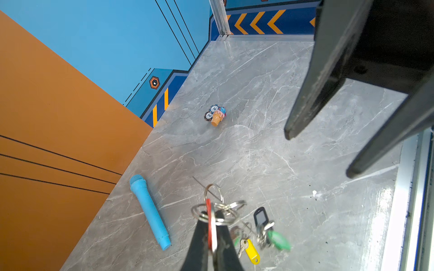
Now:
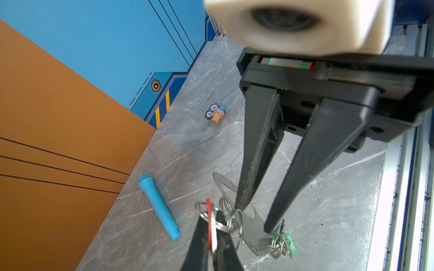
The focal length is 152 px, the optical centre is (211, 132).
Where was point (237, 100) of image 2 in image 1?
[239, 102]
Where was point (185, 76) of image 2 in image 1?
[186, 75]
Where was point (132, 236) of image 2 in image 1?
[120, 241]
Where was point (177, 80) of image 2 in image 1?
[177, 79]
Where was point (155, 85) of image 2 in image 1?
[154, 81]
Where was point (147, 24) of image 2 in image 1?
[148, 17]
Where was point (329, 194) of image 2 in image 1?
[335, 209]
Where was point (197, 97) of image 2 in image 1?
[197, 97]
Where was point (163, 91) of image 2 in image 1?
[161, 89]
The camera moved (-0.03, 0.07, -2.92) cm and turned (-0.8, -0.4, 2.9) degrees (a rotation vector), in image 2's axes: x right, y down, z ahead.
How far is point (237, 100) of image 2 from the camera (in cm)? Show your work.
Same point in image 1: (239, 102)
Lens distortion: small
With the camera's turn undone = (239, 102) rotated by (0.8, 0.4, -2.9) degrees = (239, 98)
Disparity in x = 239 − 237 = 2 px, too small to triangulate
Depth ≈ 56.5 cm
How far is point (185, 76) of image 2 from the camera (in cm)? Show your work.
Same point in image 1: (186, 75)
Lens distortion: small
With the camera's turn undone = (186, 75) rotated by (0.8, 0.4, -2.9) degrees = (184, 74)
Disparity in y = 74 − 76 = -2 px, too small to triangulate
Depth ≈ 73.2 cm
